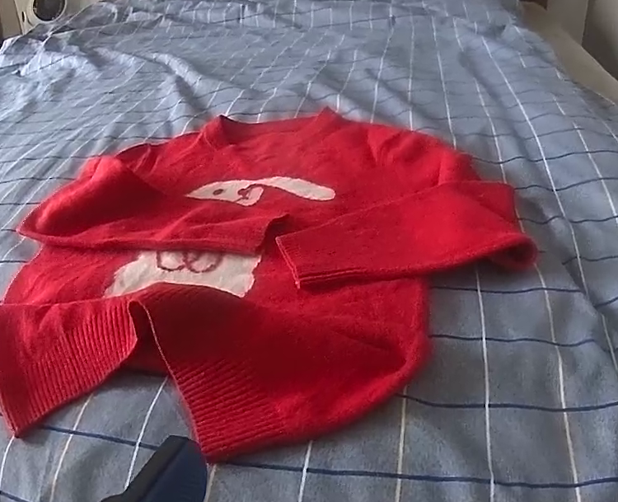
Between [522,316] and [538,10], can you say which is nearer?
[522,316]

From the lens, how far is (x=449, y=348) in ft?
0.992

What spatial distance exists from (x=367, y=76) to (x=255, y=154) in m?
0.292

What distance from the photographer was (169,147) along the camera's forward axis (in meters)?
0.577

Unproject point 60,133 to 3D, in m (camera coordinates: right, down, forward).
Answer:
(-0.383, -0.180, 0.691)

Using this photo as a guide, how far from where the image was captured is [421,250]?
365mm

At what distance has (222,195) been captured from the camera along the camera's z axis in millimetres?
480

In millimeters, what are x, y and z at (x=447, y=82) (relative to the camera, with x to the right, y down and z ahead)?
(194, -251, 698)

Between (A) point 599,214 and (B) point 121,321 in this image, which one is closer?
(B) point 121,321

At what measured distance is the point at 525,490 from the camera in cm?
22.0

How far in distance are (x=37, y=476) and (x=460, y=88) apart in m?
0.663

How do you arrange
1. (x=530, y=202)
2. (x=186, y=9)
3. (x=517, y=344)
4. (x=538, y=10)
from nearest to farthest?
(x=517, y=344), (x=530, y=202), (x=186, y=9), (x=538, y=10)

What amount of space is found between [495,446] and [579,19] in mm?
2037

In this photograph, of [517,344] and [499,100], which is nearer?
[517,344]

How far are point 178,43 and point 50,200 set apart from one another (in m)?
0.716

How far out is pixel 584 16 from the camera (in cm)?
168.4

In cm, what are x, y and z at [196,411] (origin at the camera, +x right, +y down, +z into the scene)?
(-6.6, 8.7, 27.0)

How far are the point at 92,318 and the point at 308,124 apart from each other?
338mm

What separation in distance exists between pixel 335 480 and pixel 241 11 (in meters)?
1.252

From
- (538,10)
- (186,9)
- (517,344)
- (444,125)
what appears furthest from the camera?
(538,10)

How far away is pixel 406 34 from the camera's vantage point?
0.963 metres

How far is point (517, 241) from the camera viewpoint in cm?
34.0

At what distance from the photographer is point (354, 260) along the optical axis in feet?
1.193
